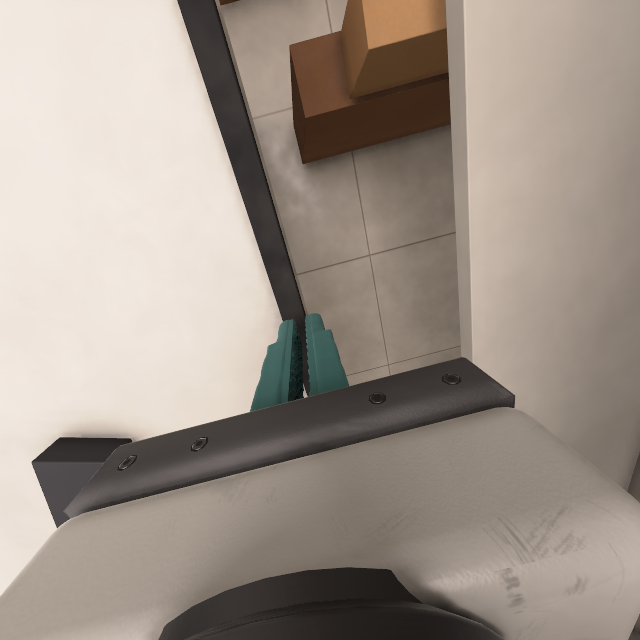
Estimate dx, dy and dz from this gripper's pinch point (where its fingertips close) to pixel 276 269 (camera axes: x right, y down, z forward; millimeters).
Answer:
(-21, -48, 4)

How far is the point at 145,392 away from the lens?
0.739 feet

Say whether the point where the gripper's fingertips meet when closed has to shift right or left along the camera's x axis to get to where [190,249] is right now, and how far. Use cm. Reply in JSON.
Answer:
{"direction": "left", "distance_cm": 8.6}

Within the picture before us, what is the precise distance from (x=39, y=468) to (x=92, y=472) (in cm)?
4.1

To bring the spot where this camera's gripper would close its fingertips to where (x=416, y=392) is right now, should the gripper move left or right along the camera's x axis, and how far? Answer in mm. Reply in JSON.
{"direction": "right", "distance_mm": 38}

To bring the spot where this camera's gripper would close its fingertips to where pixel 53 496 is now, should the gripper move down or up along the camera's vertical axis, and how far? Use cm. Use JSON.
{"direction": "down", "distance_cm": 15.3}

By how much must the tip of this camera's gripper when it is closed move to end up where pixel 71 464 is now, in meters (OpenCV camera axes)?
(-0.204, 0.117, 0.027)

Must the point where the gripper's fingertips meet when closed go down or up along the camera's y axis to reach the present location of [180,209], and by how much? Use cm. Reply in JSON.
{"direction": "up", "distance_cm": 8.8}

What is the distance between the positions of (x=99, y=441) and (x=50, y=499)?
0.061m

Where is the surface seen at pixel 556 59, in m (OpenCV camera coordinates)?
(0.281, -0.310, 0.290)

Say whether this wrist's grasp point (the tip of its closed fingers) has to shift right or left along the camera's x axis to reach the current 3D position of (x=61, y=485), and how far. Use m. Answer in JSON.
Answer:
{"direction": "left", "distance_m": 0.220}

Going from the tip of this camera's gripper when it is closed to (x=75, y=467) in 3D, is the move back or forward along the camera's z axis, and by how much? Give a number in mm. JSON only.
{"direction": "forward", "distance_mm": 29}

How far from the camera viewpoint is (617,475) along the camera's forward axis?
0.577 metres

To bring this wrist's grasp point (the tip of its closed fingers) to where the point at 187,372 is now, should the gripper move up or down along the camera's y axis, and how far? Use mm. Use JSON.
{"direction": "down", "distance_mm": 39}

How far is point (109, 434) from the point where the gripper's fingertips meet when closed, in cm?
22.5

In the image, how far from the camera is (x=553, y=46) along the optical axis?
0.286 m

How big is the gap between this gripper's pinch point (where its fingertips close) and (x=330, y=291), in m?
0.794

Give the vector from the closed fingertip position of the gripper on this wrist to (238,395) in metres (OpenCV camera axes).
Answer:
(-0.066, 0.064, 0.049)

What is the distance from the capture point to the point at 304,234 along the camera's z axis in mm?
887

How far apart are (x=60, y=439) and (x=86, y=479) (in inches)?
1.89
